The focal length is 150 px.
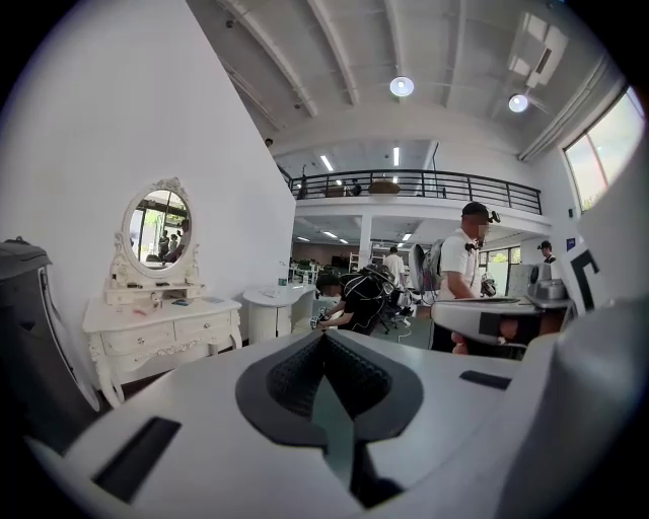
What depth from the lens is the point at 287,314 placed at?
1346 millimetres

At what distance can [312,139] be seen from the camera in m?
4.229

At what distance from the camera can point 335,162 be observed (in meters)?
5.281

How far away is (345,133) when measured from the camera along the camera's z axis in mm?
3819

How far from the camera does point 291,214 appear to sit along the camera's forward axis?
2.307 metres

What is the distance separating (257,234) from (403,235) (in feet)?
15.923

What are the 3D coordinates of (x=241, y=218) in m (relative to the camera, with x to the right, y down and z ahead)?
(-0.823, -0.403, 1.432)

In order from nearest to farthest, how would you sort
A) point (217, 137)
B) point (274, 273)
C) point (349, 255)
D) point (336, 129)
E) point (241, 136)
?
point (217, 137)
point (241, 136)
point (274, 273)
point (336, 129)
point (349, 255)

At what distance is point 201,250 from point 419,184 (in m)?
4.485

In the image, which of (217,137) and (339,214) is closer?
(217,137)

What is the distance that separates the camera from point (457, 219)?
8.967 feet

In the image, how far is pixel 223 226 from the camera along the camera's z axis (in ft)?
4.095

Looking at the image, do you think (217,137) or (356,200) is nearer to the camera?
(217,137)

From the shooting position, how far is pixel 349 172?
3.914 metres

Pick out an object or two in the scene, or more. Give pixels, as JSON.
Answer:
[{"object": "mirror", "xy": [160, 228]}]

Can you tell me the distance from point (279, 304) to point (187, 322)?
697 mm

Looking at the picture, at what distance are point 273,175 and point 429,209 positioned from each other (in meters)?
3.301

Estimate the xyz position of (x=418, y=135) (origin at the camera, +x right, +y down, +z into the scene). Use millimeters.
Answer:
(2591, -3315, 3055)
